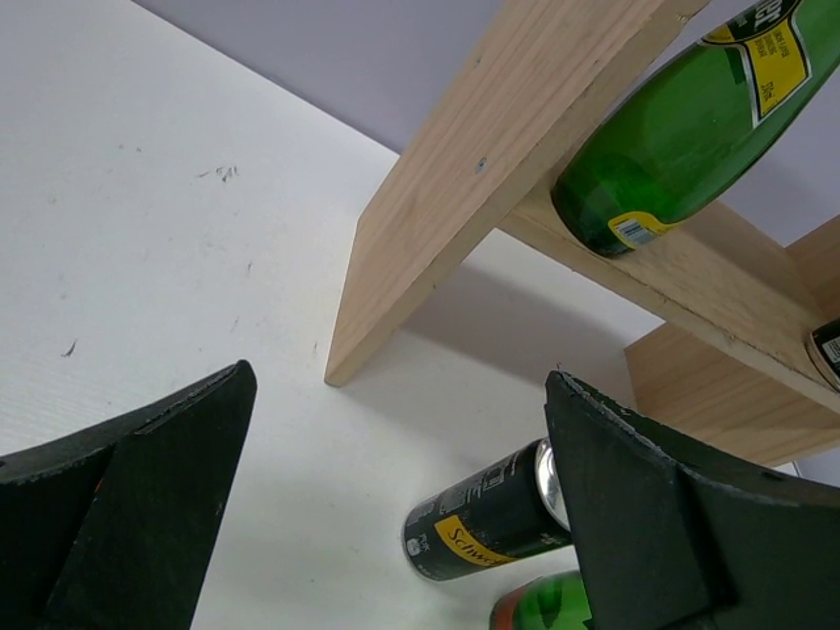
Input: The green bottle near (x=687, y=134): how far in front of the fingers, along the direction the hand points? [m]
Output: 0.130 m
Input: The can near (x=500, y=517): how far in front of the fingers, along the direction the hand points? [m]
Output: 0.015 m
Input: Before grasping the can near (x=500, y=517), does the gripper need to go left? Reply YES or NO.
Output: NO
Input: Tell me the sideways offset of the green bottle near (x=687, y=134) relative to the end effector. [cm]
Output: 12.6 cm right
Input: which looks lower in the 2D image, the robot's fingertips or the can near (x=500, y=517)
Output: the can near (x=500, y=517)
